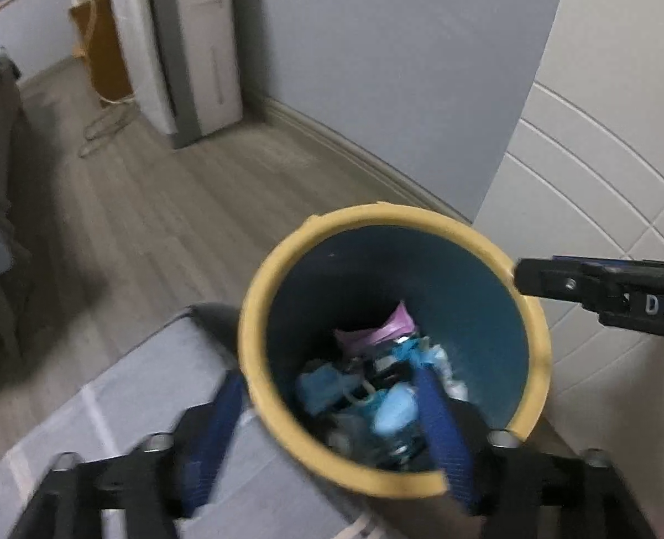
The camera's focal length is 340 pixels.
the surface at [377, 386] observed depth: 0.38 m
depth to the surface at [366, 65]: 0.56 m
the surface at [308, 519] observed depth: 0.19 m
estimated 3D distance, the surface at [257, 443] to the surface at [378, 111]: 0.61 m
